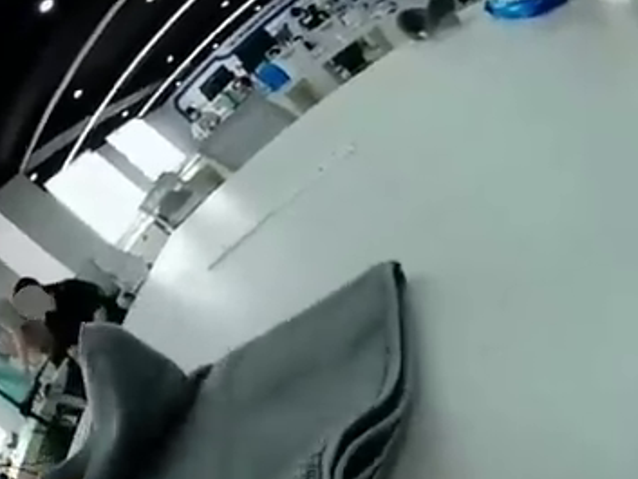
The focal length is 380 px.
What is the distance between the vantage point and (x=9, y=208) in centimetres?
286.9

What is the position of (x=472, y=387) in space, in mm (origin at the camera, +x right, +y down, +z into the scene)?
(70, 65, 153)

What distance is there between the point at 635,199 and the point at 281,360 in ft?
0.782

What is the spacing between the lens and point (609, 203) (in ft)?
0.544

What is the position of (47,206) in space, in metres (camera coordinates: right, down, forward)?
(-2.803, -0.487, 3.262)

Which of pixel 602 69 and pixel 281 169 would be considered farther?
pixel 281 169

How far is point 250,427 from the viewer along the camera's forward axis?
0.687 feet

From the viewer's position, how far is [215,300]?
1.560 feet

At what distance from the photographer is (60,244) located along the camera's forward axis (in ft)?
10.273

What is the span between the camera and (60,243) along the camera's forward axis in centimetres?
313.2

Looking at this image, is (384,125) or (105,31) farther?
(105,31)

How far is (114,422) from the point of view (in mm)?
239

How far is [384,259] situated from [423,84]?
0.393 meters

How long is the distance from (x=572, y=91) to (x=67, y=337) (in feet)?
7.537

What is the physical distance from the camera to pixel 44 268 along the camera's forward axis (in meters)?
3.024

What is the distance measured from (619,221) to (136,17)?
4617 mm

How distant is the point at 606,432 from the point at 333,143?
58.0cm

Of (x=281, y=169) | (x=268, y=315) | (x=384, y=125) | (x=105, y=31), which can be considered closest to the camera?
(x=268, y=315)

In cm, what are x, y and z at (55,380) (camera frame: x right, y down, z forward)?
(-151.1, 71.1, 167.7)

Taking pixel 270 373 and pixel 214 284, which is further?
pixel 214 284

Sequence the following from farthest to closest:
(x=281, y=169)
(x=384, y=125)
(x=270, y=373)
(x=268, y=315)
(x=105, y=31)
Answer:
(x=105, y=31) → (x=281, y=169) → (x=384, y=125) → (x=268, y=315) → (x=270, y=373)

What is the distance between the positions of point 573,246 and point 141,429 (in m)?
0.317

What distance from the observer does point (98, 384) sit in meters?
0.254
